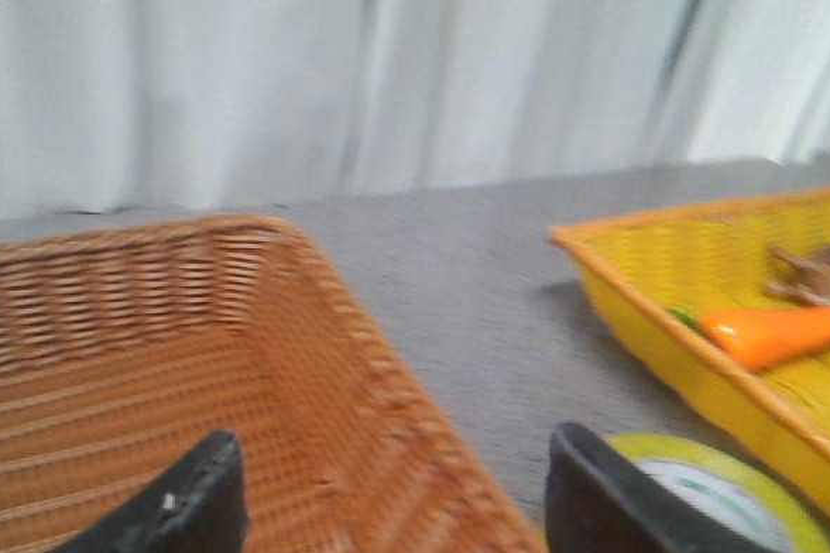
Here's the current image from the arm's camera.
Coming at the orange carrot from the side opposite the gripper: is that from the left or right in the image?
Right.

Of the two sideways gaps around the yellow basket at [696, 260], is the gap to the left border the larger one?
Yes.

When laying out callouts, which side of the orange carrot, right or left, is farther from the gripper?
Right.

